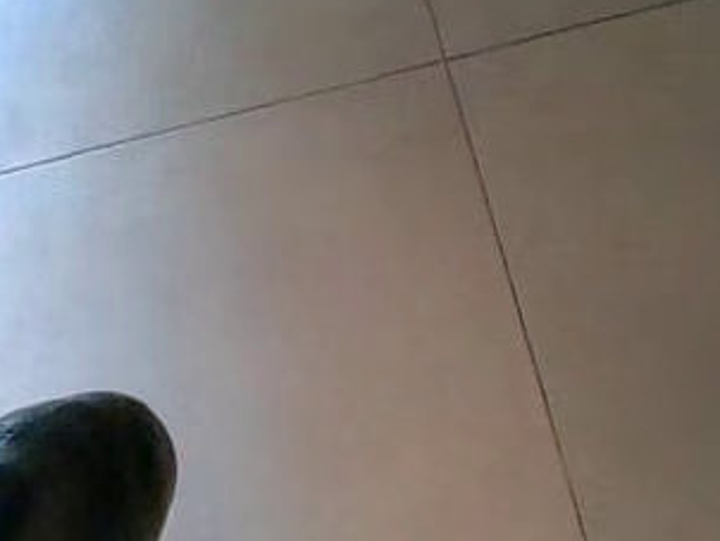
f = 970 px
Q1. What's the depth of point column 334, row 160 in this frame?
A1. 687 mm

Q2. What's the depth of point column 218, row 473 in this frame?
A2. 649 mm

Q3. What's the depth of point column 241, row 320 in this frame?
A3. 667 mm

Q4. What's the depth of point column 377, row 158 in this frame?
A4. 688 mm

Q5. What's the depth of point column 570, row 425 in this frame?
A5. 658 mm

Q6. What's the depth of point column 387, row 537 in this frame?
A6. 643 mm

